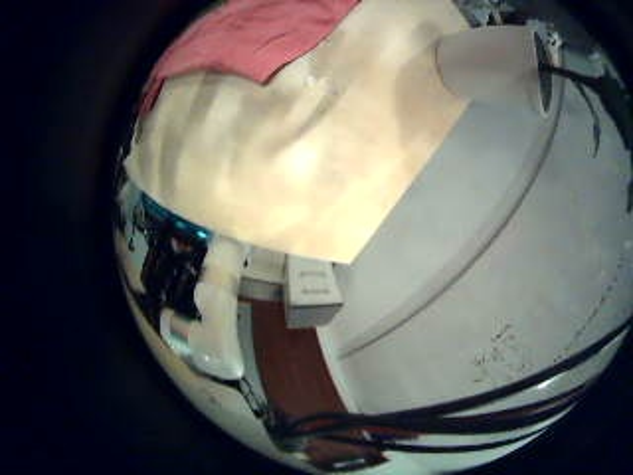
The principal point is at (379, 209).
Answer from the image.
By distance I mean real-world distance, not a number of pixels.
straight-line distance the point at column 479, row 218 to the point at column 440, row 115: 0.51 m
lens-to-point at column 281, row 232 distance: 0.29 m
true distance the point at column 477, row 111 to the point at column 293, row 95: 0.99 m
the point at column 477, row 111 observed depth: 0.69 m
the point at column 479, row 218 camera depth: 0.60 m
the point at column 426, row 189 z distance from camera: 0.85 m
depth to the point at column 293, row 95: 0.17 m
